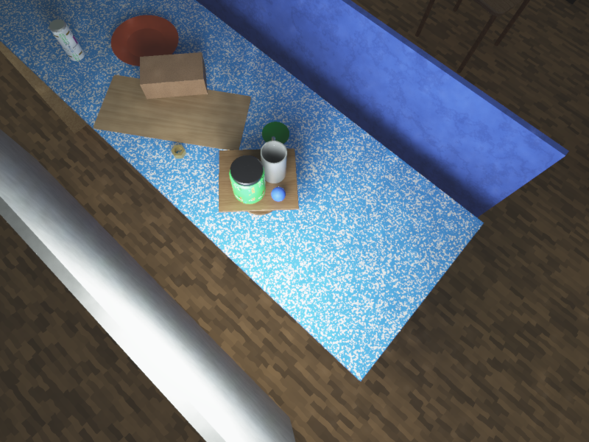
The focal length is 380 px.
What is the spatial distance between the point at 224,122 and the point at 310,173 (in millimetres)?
340

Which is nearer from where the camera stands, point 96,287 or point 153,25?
point 96,287

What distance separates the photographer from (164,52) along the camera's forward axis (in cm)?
134.7

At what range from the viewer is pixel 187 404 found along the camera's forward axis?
1.951 ft

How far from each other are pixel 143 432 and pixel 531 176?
1.820 m

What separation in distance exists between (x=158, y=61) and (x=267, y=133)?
43.2 centimetres

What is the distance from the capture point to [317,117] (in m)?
1.296

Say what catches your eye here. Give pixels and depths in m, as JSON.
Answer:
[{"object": "can", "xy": [66, 40], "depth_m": 1.241}, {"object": "ball", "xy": [278, 194], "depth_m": 1.020}, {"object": "nut", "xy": [177, 149], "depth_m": 1.218}, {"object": "box", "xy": [173, 75], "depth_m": 1.236}]

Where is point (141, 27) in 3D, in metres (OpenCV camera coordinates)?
(-0.561, -0.709, 1.387)

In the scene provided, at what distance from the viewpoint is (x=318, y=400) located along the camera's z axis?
1745mm

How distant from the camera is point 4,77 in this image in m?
2.267

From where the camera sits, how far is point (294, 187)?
42.18 inches

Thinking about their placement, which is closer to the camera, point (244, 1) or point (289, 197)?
point (289, 197)

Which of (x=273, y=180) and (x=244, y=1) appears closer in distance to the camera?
(x=273, y=180)

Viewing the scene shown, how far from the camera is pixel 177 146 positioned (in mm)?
1209

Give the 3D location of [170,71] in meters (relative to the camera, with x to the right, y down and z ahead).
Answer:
(-0.407, -0.492, 1.241)

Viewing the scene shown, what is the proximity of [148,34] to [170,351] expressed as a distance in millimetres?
1152

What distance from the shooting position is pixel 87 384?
1722mm
